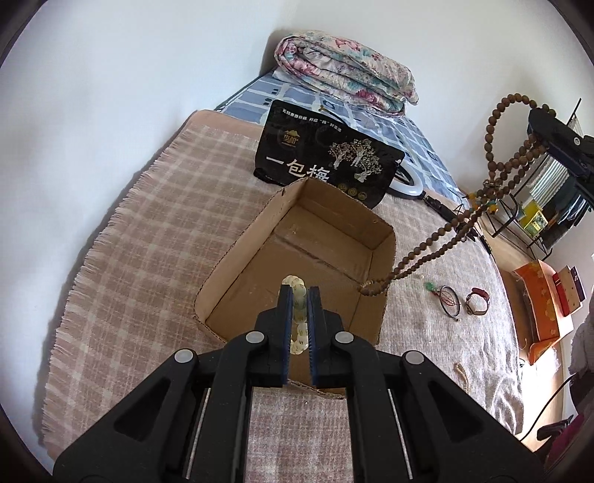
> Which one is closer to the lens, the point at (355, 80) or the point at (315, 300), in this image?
the point at (315, 300)
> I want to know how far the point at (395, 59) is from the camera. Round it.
around 1.09 m
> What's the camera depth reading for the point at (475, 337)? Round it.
around 0.33 m
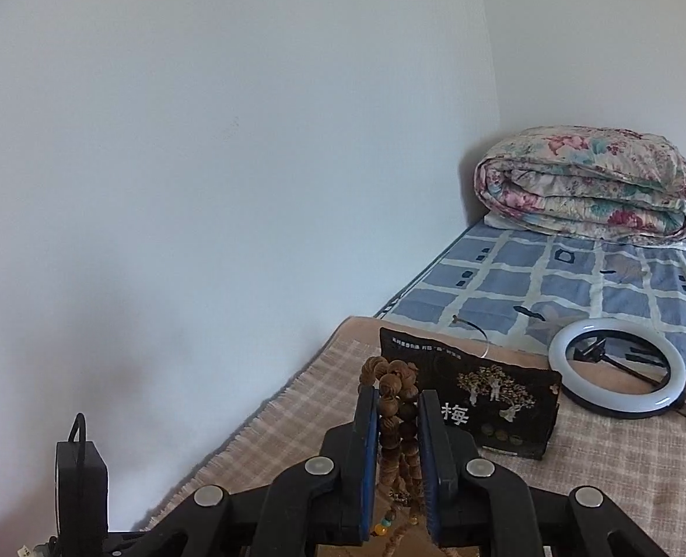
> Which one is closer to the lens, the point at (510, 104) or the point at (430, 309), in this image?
the point at (430, 309)
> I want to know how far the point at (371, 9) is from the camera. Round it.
around 0.63 m
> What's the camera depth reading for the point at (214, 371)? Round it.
around 0.50 m
